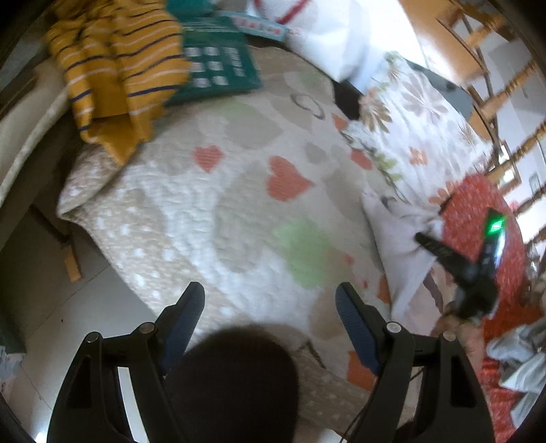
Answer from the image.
Q1. Could you estimate how far the point at <269, 112> is from the camera?
A1. 37.6 centimeters

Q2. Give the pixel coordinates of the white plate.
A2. not in view

Q3. Give a pixel on a white flower-printed pillow, and its distance along the optical axis in cm.
A3. <420, 130>, 46.0 centimeters

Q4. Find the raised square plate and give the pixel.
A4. not found

